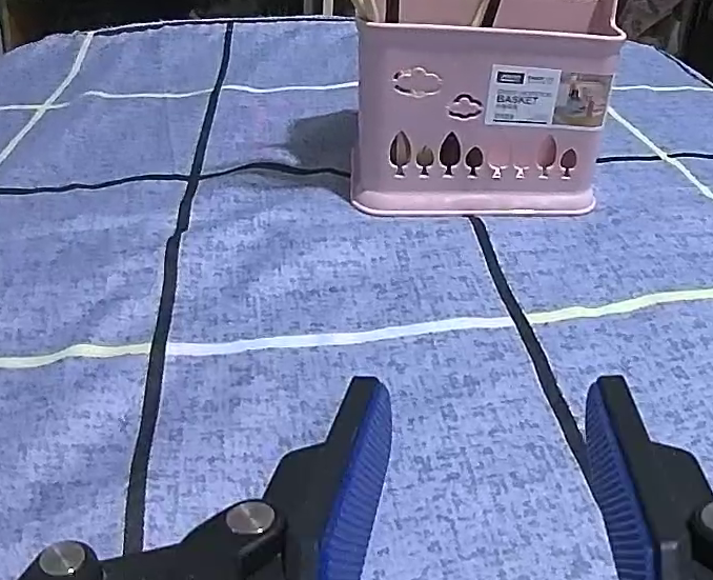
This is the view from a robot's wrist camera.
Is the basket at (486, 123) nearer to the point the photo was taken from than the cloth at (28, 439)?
nope
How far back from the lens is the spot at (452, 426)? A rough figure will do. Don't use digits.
twenty-four centimetres
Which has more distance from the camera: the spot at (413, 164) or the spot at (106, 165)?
the spot at (106, 165)
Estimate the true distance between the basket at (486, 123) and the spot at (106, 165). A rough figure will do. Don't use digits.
twenty-five centimetres
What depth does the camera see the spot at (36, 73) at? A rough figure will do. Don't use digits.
fifty-six centimetres
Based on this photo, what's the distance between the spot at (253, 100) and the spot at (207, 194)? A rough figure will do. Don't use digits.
fifteen centimetres
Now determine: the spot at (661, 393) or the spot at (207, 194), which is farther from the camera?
the spot at (207, 194)
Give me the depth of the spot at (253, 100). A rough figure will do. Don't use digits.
fifty centimetres
